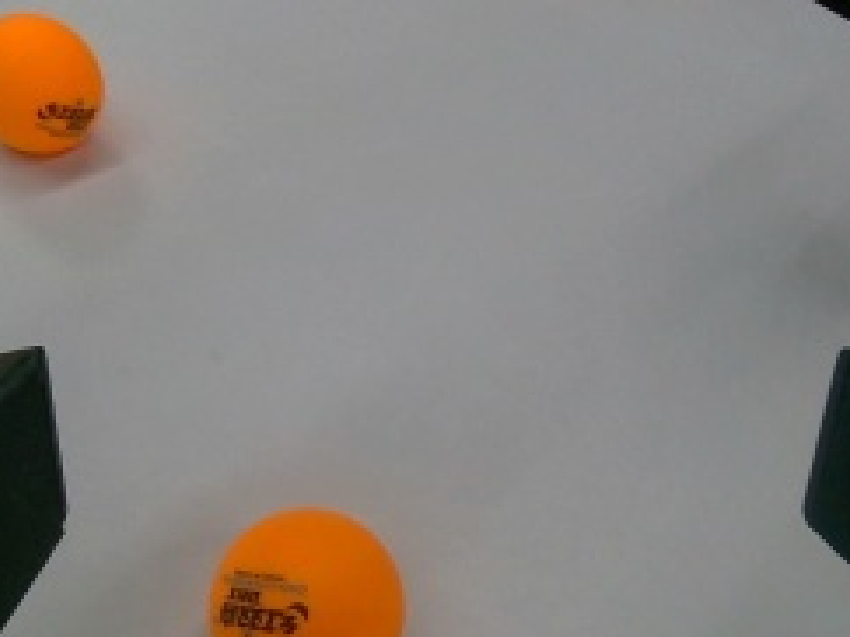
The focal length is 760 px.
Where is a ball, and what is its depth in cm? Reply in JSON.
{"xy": [306, 589], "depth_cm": 14.0}
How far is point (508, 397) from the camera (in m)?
0.222
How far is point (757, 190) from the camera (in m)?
0.301
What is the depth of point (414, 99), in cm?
29.4
